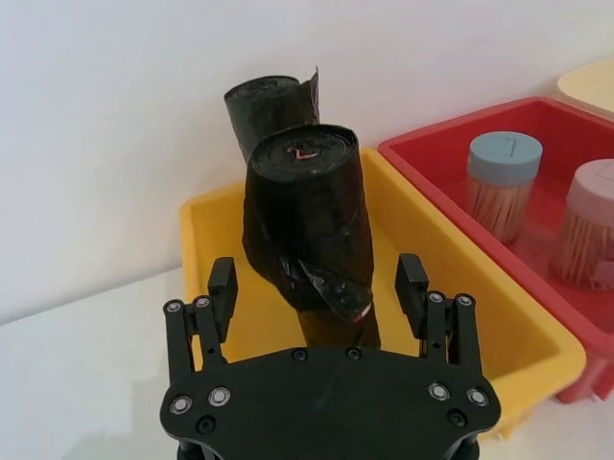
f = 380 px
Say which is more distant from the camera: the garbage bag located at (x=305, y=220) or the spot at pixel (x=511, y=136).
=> spot at pixel (x=511, y=136)
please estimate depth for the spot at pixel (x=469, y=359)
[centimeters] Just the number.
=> 13
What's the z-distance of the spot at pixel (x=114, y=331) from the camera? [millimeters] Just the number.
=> 310
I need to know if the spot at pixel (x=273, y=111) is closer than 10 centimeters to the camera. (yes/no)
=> No
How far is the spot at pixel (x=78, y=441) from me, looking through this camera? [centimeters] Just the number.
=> 24
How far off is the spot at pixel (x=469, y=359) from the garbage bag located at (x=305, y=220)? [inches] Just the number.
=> 3
